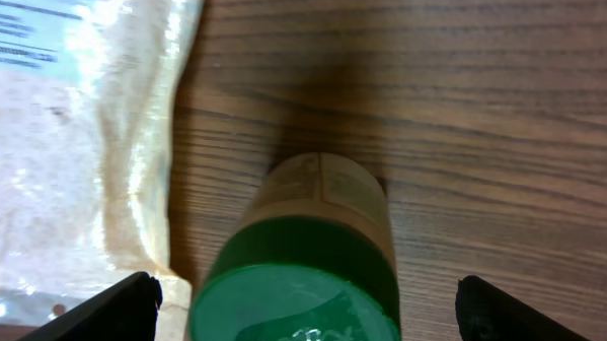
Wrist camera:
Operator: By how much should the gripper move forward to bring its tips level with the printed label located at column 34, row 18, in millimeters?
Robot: 58
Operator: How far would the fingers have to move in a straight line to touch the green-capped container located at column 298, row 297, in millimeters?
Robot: 8
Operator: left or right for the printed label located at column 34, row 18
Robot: left
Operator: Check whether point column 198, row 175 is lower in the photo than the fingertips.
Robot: no
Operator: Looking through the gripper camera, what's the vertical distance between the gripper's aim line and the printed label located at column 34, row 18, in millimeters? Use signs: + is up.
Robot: +72
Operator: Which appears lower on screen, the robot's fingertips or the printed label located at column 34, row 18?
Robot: the robot's fingertips
